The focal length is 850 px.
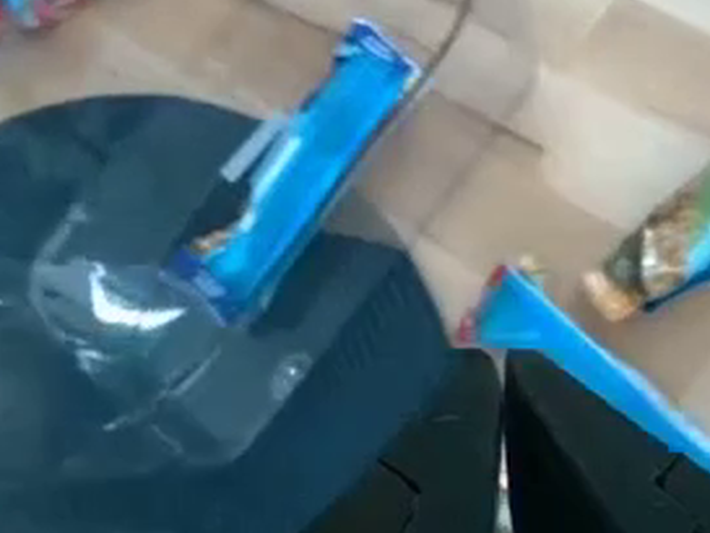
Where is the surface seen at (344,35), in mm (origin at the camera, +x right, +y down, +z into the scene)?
(-4, -105, 385)

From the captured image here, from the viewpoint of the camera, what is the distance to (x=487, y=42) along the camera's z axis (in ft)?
1.17

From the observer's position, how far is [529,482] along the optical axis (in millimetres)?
88

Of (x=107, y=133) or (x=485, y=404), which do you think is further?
(x=107, y=133)

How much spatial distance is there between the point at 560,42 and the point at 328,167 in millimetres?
110

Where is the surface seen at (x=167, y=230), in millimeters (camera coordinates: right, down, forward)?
(-82, -16, 386)

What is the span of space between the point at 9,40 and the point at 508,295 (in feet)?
1.04

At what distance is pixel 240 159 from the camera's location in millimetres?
381

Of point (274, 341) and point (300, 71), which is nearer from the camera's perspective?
point (274, 341)

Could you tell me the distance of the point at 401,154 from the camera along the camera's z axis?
0.36 m

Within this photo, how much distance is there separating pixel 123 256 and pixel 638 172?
0.23m

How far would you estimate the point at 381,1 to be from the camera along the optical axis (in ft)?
1.26

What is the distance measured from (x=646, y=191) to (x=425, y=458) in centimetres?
26.4

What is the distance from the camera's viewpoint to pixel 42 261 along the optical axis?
0.41 m

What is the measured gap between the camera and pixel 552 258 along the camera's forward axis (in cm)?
31.9

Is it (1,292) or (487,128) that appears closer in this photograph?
(487,128)

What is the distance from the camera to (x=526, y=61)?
347 millimetres
